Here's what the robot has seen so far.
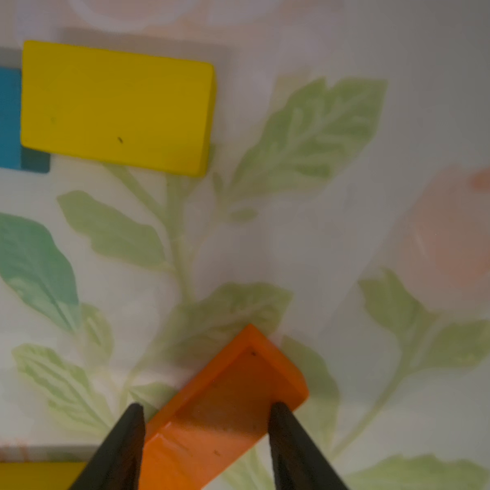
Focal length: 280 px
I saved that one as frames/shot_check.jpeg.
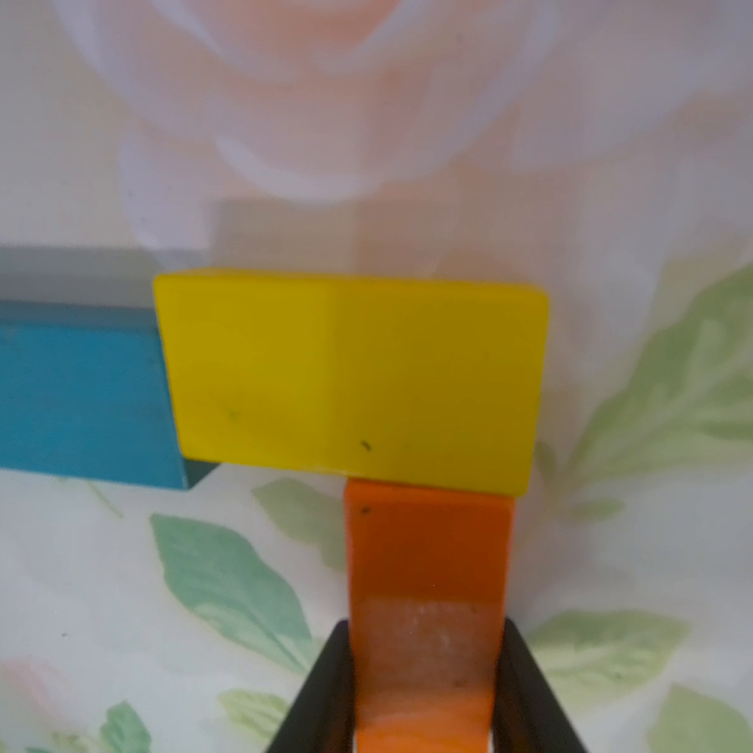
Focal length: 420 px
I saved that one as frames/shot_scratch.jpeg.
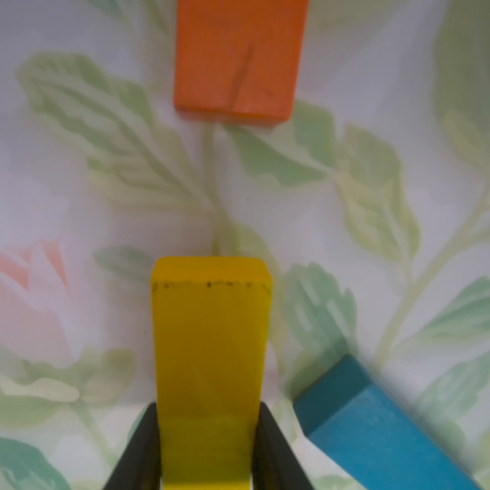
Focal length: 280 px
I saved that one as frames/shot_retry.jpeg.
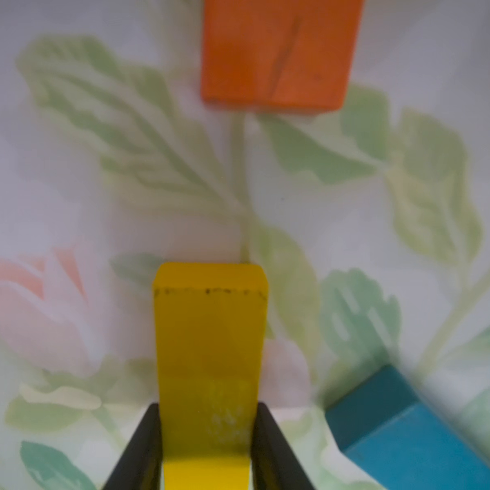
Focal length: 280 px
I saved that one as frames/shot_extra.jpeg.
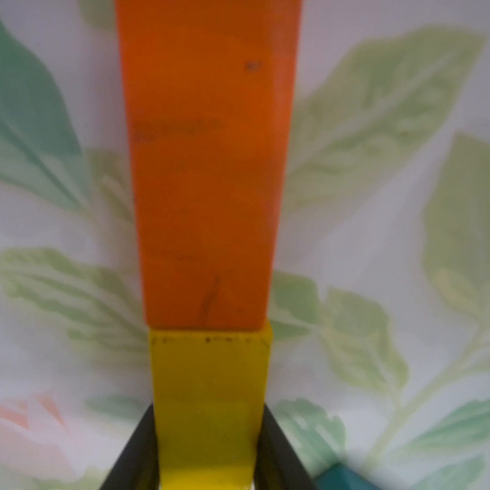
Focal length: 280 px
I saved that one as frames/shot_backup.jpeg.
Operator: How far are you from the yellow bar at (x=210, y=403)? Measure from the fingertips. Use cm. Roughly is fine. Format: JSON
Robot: {"estimate_cm": 2}
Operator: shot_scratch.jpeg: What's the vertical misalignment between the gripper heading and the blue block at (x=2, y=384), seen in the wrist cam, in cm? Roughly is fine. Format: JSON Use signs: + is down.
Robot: {"down_cm": -5}
